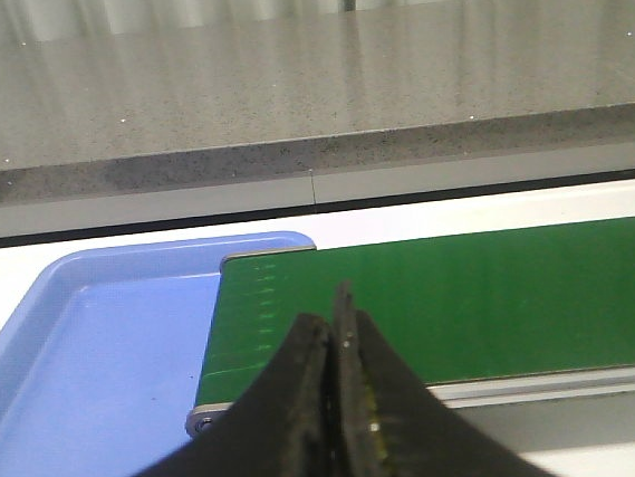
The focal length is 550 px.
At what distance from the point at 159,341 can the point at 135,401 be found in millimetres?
64

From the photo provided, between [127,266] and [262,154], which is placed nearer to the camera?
[127,266]

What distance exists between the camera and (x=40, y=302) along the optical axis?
50.2 centimetres

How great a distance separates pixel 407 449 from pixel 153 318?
1.540 feet

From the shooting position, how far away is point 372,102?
2.152ft

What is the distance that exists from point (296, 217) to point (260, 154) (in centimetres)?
8.6

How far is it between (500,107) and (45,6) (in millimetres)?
882

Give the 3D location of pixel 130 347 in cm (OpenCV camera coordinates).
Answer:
(-15.9, 9.3, 47.6)

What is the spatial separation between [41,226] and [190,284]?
0.723ft

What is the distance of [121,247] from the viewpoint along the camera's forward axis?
55.6 centimetres

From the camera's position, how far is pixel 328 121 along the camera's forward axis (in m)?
0.620

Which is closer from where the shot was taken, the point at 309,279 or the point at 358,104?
the point at 309,279

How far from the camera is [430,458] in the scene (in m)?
0.063

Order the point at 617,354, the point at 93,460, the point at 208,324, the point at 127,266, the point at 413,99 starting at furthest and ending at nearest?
the point at 413,99 > the point at 127,266 > the point at 208,324 > the point at 93,460 > the point at 617,354

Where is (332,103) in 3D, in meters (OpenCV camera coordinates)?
(0.018, -0.165, 0.669)

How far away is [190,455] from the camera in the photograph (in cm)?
6.1

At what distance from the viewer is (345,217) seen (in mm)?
626

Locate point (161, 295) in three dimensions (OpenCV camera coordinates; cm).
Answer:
(-14.9, 5.4, 53.3)

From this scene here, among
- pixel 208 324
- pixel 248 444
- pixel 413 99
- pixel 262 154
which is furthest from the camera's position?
pixel 413 99

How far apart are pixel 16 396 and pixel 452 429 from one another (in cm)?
45.4

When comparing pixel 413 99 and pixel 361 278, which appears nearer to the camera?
pixel 361 278

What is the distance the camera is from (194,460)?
59mm

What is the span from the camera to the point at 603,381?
32.6cm
